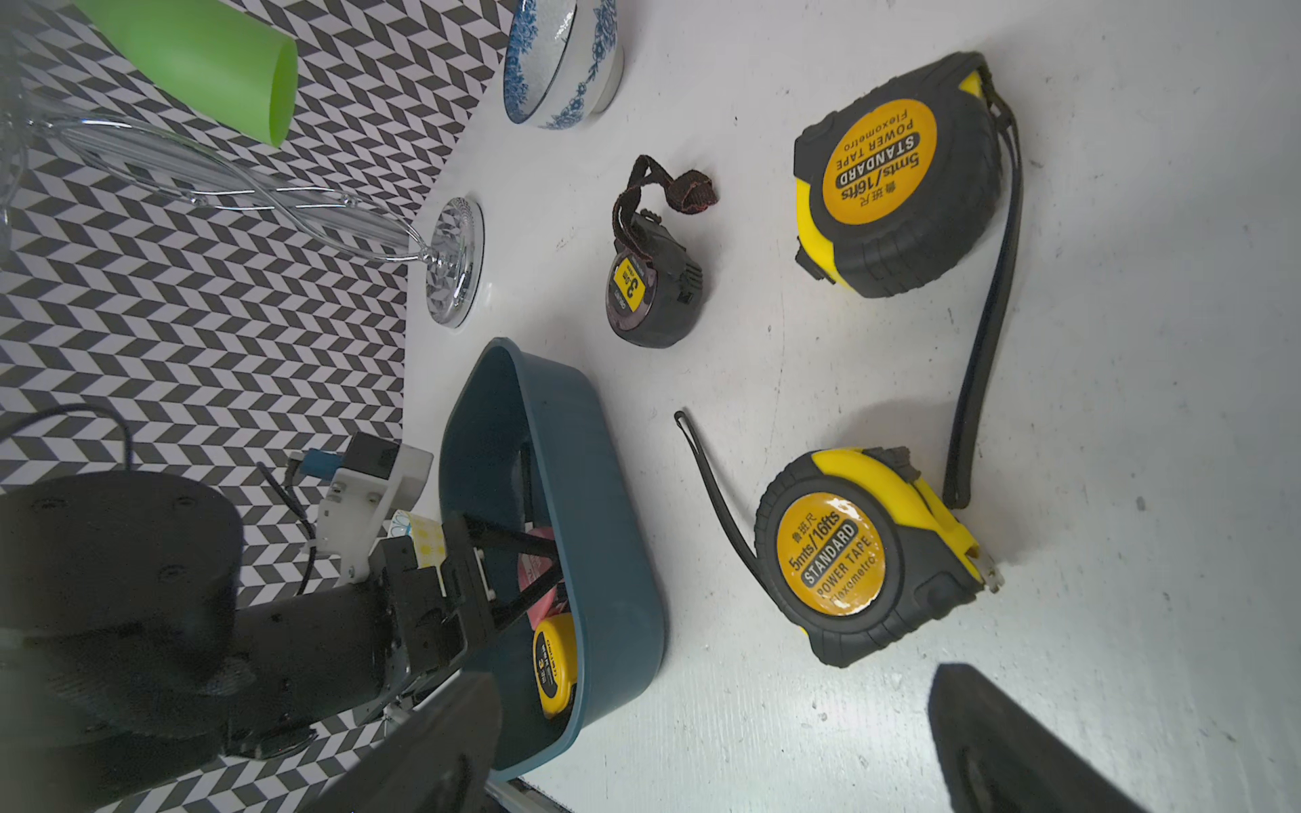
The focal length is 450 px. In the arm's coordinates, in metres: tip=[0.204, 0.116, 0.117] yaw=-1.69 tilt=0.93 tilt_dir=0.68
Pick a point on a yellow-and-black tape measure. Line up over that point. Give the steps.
Yellow-and-black tape measure: at (865, 556)
Spot straight below the gripper: (858, 614)
Error right in the image ~ 0.004 m
Error up in the image ~ 0.018 m
Image right, in the arm's axes = (cos(yaw), sin(yaw)) = (cos(-1.69), sin(-1.69)) = (-0.119, -0.993)
Image up, in the arm's axes = (-sin(yaw), cos(yaw)) = (0.993, -0.119)
Move = error right * image right + error up * image up = 0.004 * (-0.119, -0.993) + 0.018 * (0.993, -0.119) = (0.017, -0.006) m
Target = tip + move = (0.204, 0.116) + (0.017, -0.006) = (0.221, 0.110) m
Length of the move = sqrt(0.017**2 + (-0.006)**2) = 0.018 m
Lined up already (within 0.02 m)? 0.018 < 0.02, so yes
